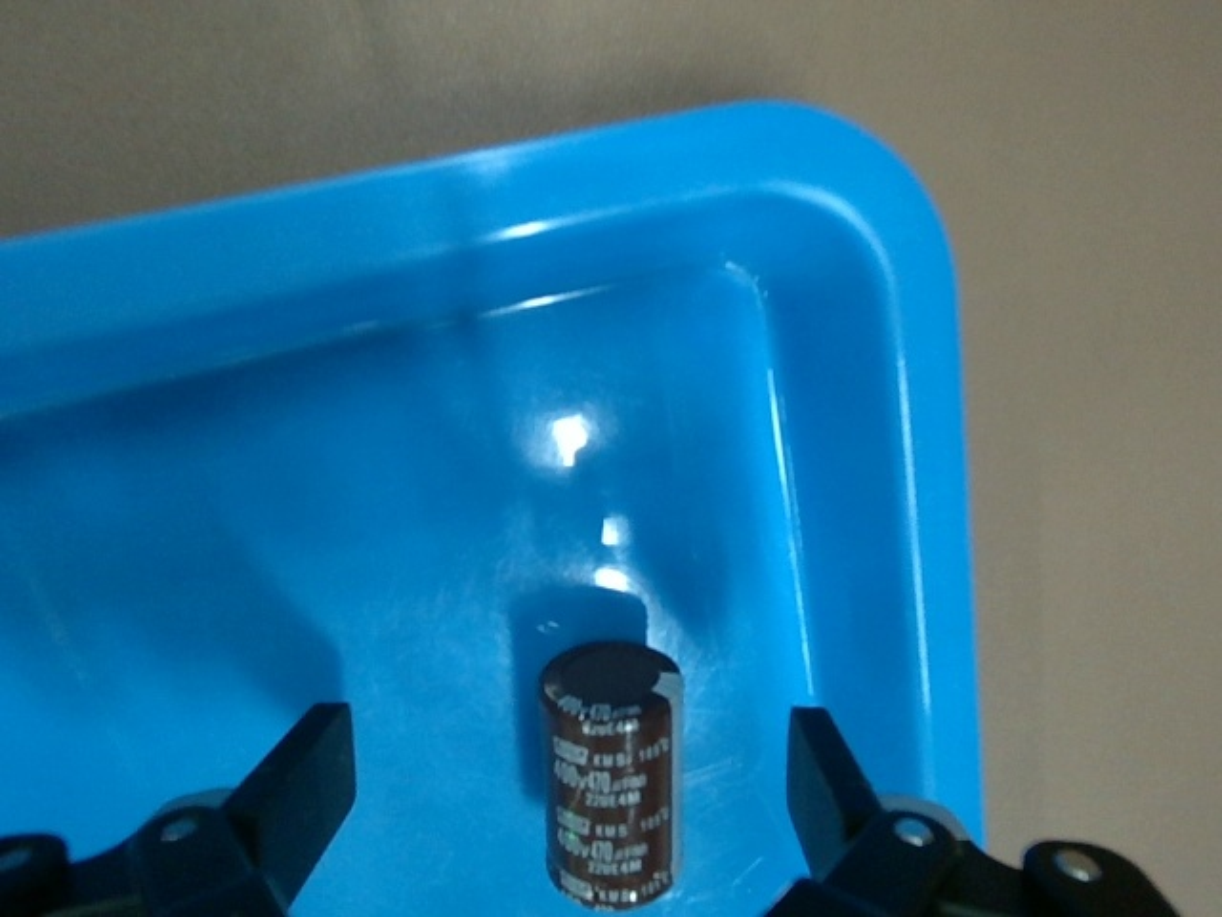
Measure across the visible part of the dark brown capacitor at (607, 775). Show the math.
True span ~ 2.6 cm
Opposite edges: (548, 775), (678, 775)
Span in pixels = 678 - 548 = 130 px
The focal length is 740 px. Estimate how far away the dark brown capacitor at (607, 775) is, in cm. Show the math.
Depth = focal length * true span / span in pixels = 740 * 2.6 / 130 = 14.8 cm
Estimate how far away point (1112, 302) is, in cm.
17.6
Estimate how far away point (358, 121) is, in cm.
13.0
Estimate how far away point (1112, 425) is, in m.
0.186
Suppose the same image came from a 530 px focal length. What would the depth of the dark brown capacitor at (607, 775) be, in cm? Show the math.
Depth = focal length * true span / span in pixels = 530 * 2.6 / 130 = 10.6 cm
